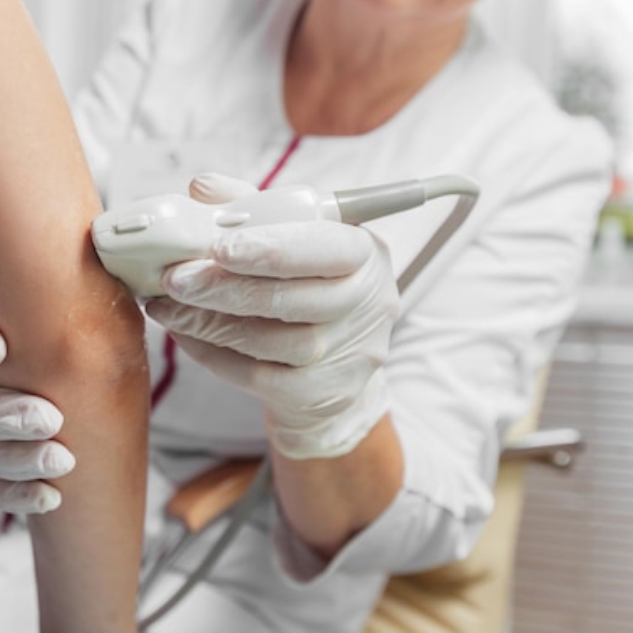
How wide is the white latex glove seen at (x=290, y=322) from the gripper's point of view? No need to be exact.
12 cm.
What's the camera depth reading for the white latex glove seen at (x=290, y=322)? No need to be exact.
92 cm.
